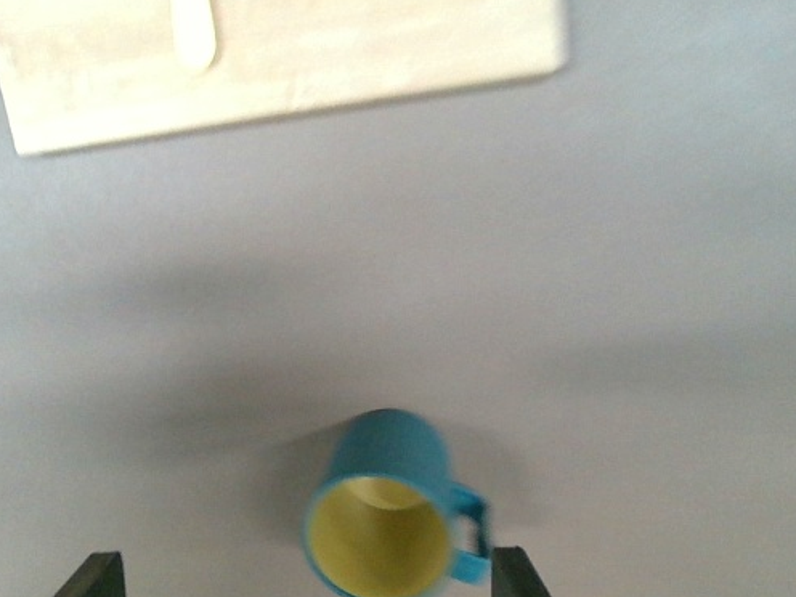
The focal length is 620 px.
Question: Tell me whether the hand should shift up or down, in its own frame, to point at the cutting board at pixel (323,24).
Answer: Up.

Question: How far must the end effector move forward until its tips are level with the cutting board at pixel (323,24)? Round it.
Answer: Roughly 21 cm.

